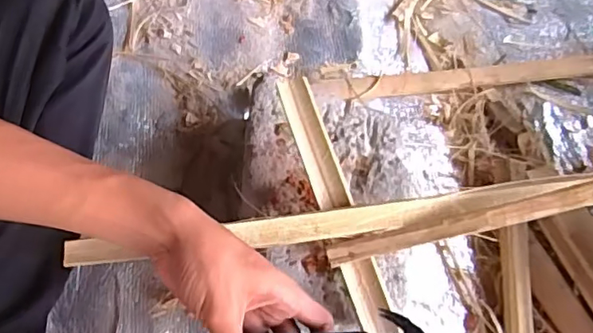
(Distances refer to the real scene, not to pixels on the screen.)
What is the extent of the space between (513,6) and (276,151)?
1.515 feet

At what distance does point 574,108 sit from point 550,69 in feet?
0.177

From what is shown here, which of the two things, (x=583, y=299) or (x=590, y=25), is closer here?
(x=583, y=299)

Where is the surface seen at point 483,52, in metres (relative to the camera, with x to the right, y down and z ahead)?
(0.231, -0.149, 0.743)

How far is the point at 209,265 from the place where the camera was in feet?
1.214

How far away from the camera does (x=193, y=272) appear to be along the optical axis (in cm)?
36.8

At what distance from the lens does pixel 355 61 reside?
673 millimetres

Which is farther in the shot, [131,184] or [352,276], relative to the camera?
[352,276]

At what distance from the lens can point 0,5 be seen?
1.361ft

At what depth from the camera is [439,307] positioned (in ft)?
1.898

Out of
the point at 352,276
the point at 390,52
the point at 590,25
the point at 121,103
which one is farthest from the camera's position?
the point at 590,25

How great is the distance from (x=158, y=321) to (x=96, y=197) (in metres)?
0.185

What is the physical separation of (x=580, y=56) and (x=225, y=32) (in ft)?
1.462

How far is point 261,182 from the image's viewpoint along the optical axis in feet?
1.624

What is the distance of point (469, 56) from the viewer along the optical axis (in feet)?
2.418

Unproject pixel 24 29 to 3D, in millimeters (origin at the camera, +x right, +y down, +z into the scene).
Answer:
(-230, -115, 413)

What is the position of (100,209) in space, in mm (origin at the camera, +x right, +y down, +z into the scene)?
(-140, 31, 368)

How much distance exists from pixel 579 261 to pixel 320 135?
0.305 metres

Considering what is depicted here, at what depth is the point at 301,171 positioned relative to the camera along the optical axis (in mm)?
499

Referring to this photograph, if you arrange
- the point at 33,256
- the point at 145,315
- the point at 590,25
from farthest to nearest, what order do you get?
1. the point at 590,25
2. the point at 145,315
3. the point at 33,256

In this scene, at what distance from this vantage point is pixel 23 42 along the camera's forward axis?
41.1cm

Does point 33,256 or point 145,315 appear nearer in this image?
point 33,256

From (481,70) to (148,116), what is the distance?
0.411 meters
